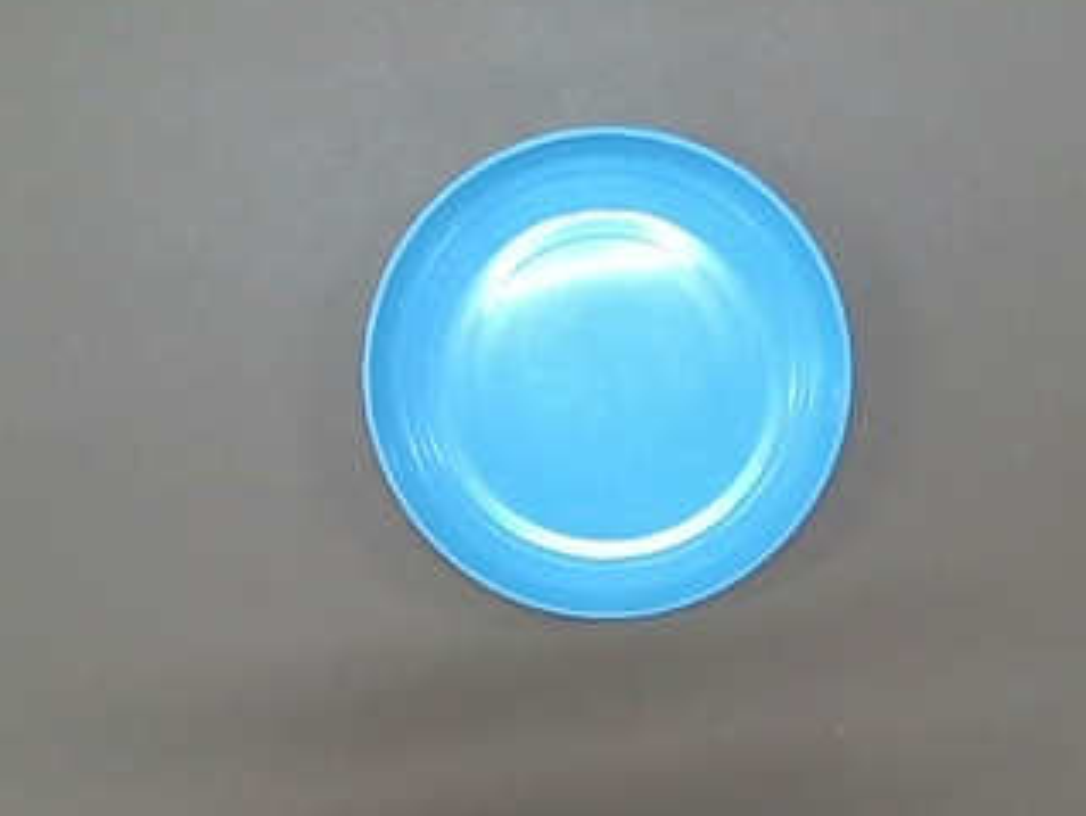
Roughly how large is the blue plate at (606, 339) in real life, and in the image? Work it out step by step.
Physical size ~ 19.7 cm
Edge pixels: (607, 131), (607, 616)
Apparent size = 616 - 131 = 485 px
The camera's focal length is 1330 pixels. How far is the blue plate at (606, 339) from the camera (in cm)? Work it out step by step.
Depth = focal length * physical size / apparent size = 1330 * 19.7 / 485 = 54.0 cm
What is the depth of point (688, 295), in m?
0.549
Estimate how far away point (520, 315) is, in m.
0.550
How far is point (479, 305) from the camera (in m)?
0.549
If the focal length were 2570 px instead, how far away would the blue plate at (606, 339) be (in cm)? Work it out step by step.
Depth = focal length * physical size / apparent size = 2570 * 19.7 / 485 = 104.4 cm
